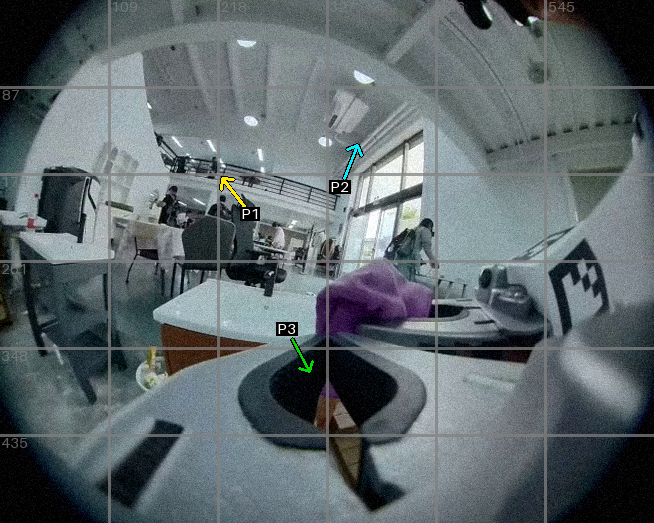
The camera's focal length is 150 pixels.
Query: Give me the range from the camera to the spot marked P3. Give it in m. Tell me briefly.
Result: Looks like 0.08 meters.
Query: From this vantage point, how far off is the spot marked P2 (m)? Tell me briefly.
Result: Looks like 4.96 meters.
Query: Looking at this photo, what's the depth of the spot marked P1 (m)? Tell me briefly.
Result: About 5.01 meters.
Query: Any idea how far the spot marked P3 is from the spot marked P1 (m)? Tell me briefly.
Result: Looks like 7.19 meters.
